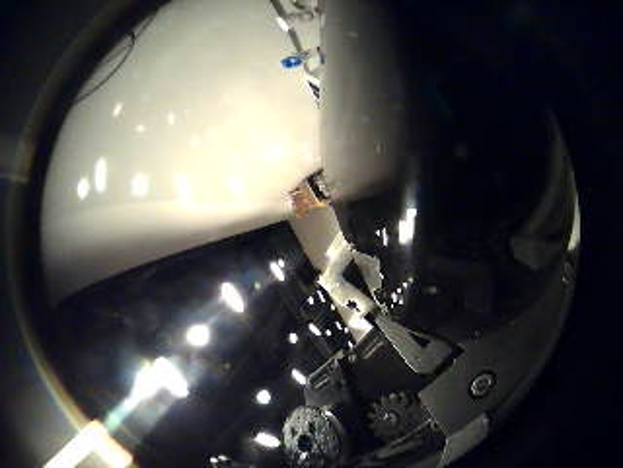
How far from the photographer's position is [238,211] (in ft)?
6.870

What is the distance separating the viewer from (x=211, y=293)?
96.76 inches

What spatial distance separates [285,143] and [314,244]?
4985 millimetres

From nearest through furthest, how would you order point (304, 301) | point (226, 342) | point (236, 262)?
1. point (226, 342)
2. point (236, 262)
3. point (304, 301)

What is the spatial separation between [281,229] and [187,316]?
4271 millimetres

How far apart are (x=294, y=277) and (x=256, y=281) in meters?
1.619

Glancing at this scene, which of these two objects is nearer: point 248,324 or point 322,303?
point 248,324

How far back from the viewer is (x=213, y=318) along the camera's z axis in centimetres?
220.4

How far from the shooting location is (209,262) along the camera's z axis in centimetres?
277.4

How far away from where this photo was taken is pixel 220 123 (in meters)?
0.615

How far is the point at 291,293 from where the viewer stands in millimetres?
4350

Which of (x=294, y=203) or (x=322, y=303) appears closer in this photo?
(x=294, y=203)

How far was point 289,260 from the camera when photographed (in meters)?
5.116

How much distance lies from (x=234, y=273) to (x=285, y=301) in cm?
168.7

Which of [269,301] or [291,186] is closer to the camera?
[291,186]

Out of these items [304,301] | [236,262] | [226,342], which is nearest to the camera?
[226,342]

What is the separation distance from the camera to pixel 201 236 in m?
2.185

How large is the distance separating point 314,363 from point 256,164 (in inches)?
199.73

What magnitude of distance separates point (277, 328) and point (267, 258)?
201.0cm

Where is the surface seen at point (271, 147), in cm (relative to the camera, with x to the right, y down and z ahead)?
(-31.8, -68.9, 108.3)

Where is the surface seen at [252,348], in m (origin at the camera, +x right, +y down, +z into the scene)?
(-1.231, 2.473, 2.442)

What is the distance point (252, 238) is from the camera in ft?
13.764

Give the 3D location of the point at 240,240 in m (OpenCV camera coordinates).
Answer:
(-1.933, 0.270, 3.821)
